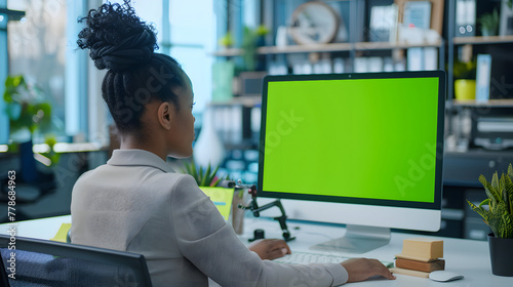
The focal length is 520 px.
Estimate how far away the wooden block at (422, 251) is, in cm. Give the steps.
Edges: (396, 254), (442, 258)
Actual span ~ 11.3 cm
Span in pixels = sqrt((442 - 396)**2 + (258 - 254)**2) = 46 px
Distance from the camera = focal length * actual span / span in pixels = 520 * 11.3 / 46 = 127.7 cm
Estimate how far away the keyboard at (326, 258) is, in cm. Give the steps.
Edges: (277, 258), (393, 263)
Actual span ~ 30.9 cm
Span in pixels = sqrt((393 - 277)**2 + (263 - 258)**2) = 116 px
Distance from the camera = focal length * actual span / span in pixels = 520 * 30.9 / 116 = 138.5 cm
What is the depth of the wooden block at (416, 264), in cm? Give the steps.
Edges: (394, 264), (444, 265)
Actual span ~ 12.3 cm
Span in pixels = sqrt((444 - 394)**2 + (265 - 264)**2) = 50 px
Distance from the camera = focal length * actual span / span in pixels = 520 * 12.3 / 50 = 127.9 cm
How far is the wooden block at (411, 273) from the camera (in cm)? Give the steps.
Edges: (388, 269), (428, 276)
Actual span ~ 9.9 cm
Span in pixels = sqrt((428 - 388)**2 + (276 - 269)**2) = 41 px
Distance from the camera = focal length * actual span / span in pixels = 520 * 9.9 / 41 = 125.6 cm
